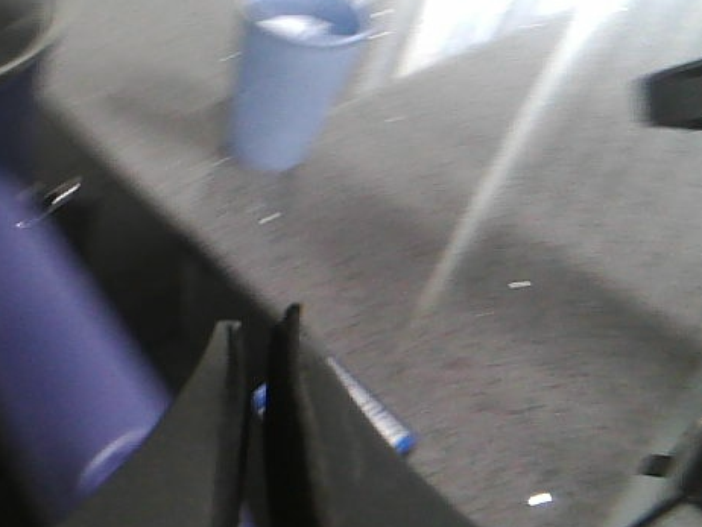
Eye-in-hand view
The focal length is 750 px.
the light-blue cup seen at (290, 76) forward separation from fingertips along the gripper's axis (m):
0.336
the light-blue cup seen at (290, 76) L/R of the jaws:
right
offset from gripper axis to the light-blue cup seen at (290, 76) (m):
0.021 to the right / 0.035 down
